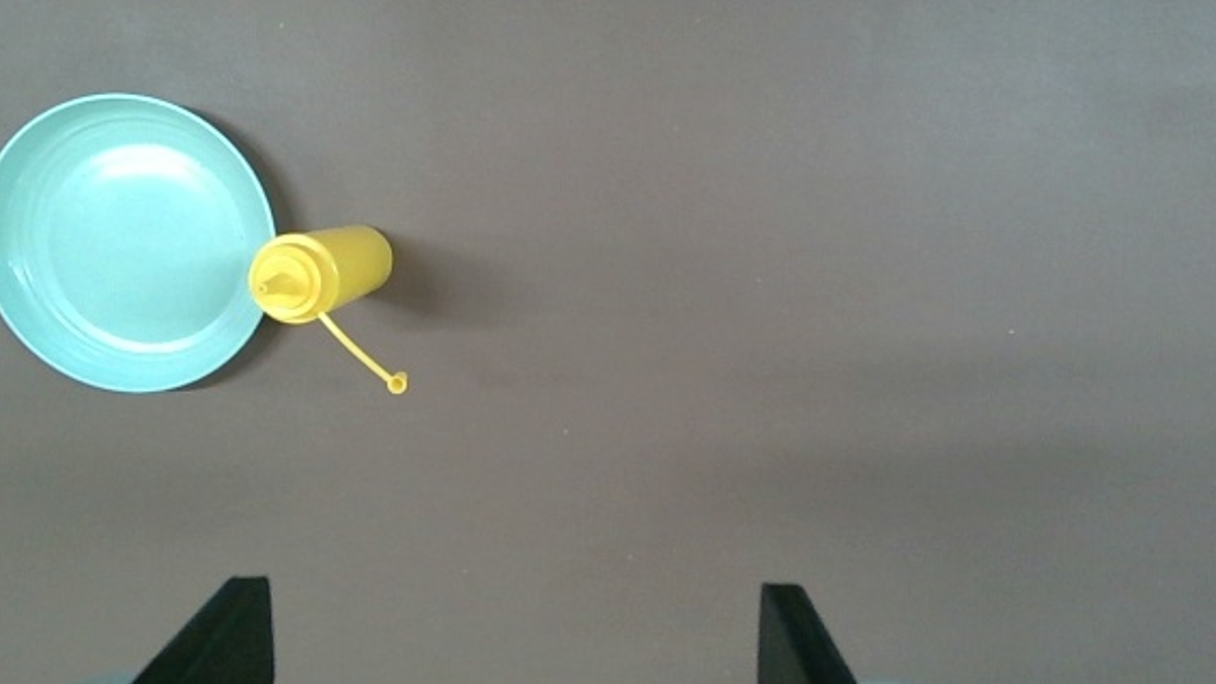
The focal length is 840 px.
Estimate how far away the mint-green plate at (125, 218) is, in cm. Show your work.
Actual size ≈ 19.7 cm
Edge pixels: (100, 386), (143, 98)
Size in the image = √((143 − 100)² + (386 − 98)²) = 291 px
Depth = focal length × actual size ÷ size in the image = 840 × 19.7 ÷ 291 = 56.9 cm
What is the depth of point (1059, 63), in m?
0.555
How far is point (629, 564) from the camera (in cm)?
60.4
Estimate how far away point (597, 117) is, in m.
0.560
